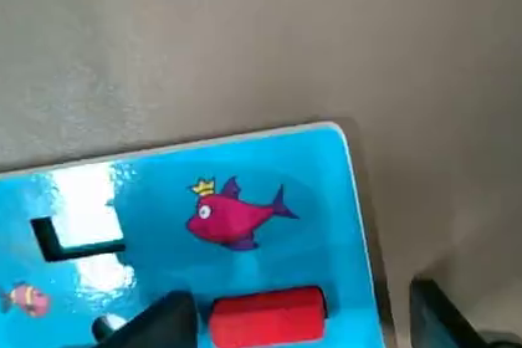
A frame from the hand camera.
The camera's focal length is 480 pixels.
[request] How should I move — left/right, up/down — so the gripper aims at the blue board located at (x=221, y=172), in cm?
[reply] left: 2.2, then up: 4.1
[request] How should I move, left or right, to get my gripper in line with the painted pink fish located at (x=231, y=211)?
[reply] left
[request] The painted pink fish located at (x=231, y=211): how far above or below the gripper axis, as the wrist camera sees it, in cm?
[reply] up: 2.9
